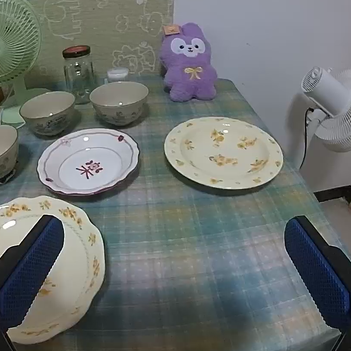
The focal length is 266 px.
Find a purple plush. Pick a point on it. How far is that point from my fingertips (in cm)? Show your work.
Where the fingertips would meet: pixel (175, 215), depth ~ 12.9 cm
Purple plush: pixel (188, 61), depth ~ 64.2 cm
Forward = object depth - fingertip depth = 64.2 - 12.9 = 51.3 cm
Right of the fingertips ~ 3.5 cm
Down from the fingertips ~ -23.7 cm
Total distance = sqrt(forward**2 + right**2 + down**2) = sqrt(51.3**2 + 3.5**2 + (-23.7)**2) = 56.6 cm
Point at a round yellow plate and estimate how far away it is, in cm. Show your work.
Location: (223, 151)
Edge pixels: (164, 141), (282, 165)
Size in pixels = sqrt((282 - 164)**2 + (165 - 141)**2) = 120 px
True size ~ 20.7 cm
Distance = focal length * true size / size in pixels = 266 * 20.7 / 120 = 45.9 cm
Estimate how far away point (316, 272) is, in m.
0.077
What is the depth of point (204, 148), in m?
0.490
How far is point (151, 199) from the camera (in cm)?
39.6
